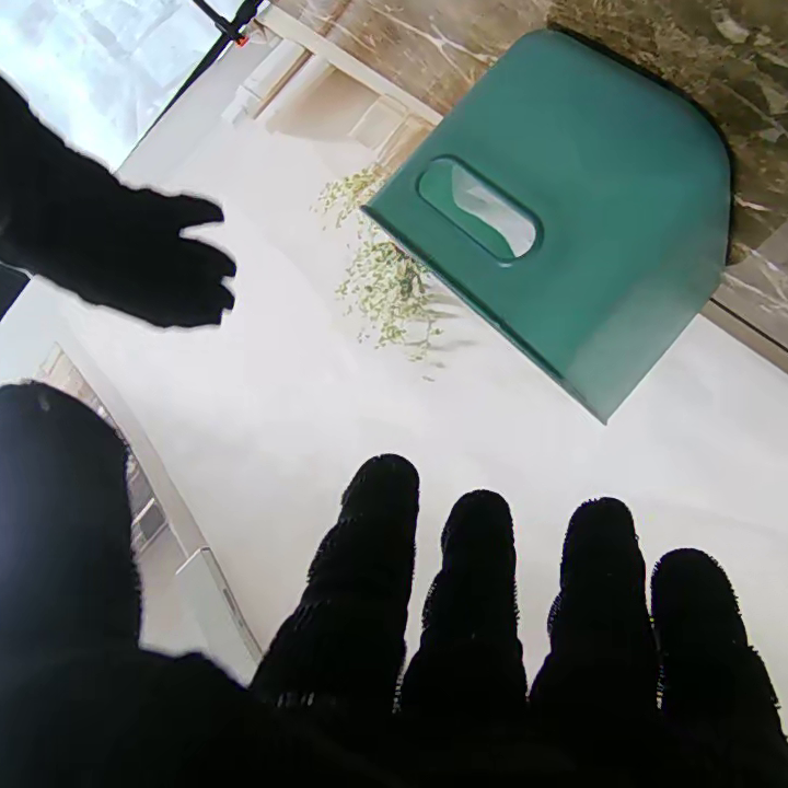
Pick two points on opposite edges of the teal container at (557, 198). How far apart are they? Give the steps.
Real span ≈ 14.4 cm
Edges: (484, 316), (677, 95)
Span in pixels = √((677 - 484)² + (316 - 95)²) = 293 px
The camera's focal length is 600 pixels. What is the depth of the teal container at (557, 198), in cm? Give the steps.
Depth = focal length × real span / span in pixels = 600 × 14.4 / 293 = 29.5 cm
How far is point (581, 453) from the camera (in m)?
0.640
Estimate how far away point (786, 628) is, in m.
0.519
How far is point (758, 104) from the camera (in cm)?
25.8
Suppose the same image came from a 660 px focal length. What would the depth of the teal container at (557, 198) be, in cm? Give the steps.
Depth = focal length × real span / span in pixels = 660 × 14.4 / 293 = 32.4 cm
